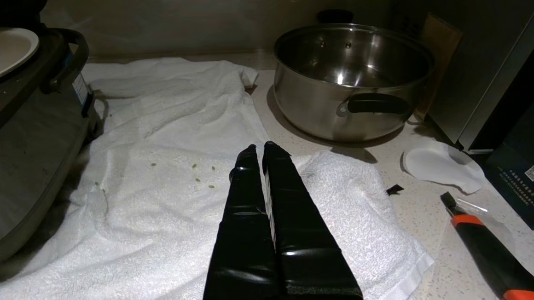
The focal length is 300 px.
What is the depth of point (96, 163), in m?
0.440
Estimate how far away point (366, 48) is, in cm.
57.0
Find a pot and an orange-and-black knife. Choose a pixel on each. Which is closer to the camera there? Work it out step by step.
Pot: at (353, 70), depth ≈ 58.2 cm
Orange-and-black knife: at (509, 279), depth ≈ 30.7 cm
Comparison: 30.7 < 58.2
Answer: orange-and-black knife
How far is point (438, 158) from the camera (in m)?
0.465
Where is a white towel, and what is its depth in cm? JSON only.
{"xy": [118, 267], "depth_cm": 32.0}
